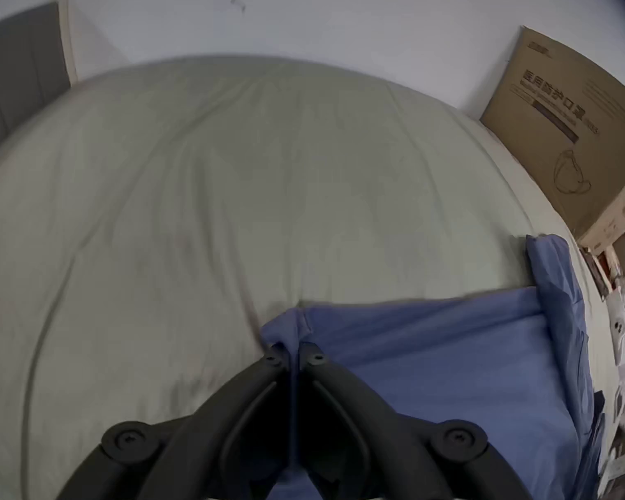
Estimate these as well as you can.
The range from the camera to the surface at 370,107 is 31 centimetres.
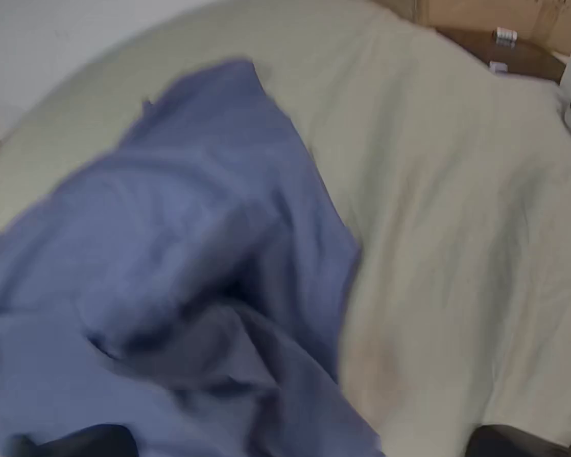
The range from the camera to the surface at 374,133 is 24 centimetres.
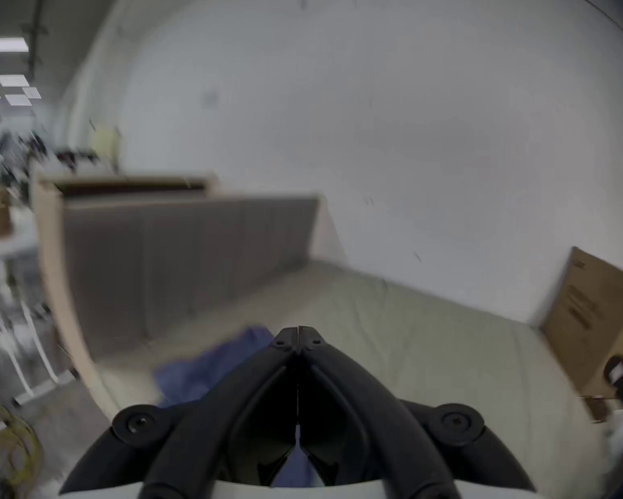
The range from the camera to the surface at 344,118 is 110 centimetres.
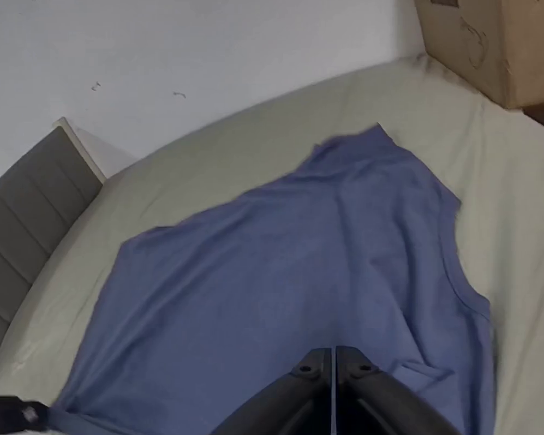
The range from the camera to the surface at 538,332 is 19 centimetres.
